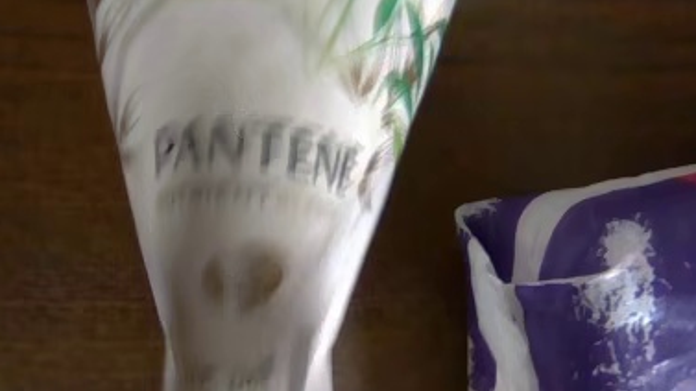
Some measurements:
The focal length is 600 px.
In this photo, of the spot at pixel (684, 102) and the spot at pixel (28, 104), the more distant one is the spot at pixel (684, 102).
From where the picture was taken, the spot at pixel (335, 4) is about 84 mm away.
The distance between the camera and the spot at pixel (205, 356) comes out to 77 mm.
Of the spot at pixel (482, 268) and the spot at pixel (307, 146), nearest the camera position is the spot at pixel (307, 146).
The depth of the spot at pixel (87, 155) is 115 mm.
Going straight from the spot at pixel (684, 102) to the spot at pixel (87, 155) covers 131 mm.
